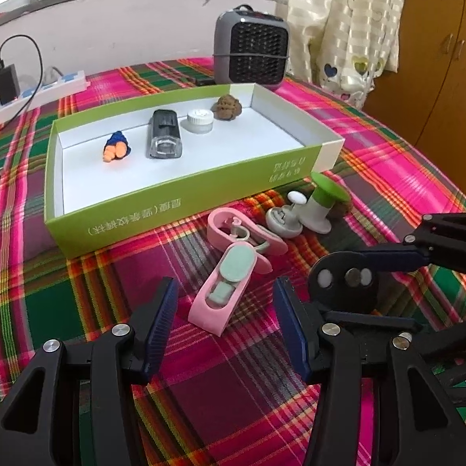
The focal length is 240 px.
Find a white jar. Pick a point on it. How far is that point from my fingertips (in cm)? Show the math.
Where the fingertips would meet: at (224, 283), depth ≈ 13.1 cm
White jar: at (200, 121), depth ≈ 22.6 cm
Forward = object depth - fingertip depth = 22.6 - 13.1 = 9.5 cm
Right of the fingertips ≈ -2.4 cm
Down from the fingertips ≈ -13.2 cm
Straight-line distance = √(forward² + right² + down²) = √(9.5² + (-2.4)² + (-13.2)²) = 16.4 cm
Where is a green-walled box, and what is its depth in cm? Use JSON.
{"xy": [154, 208], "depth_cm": 13.9}
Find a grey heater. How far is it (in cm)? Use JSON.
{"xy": [251, 52], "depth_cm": 28.6}
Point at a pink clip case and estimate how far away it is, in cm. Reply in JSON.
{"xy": [225, 288], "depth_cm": 11.5}
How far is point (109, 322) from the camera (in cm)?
11.2
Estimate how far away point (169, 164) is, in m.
0.200
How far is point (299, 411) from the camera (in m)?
0.089
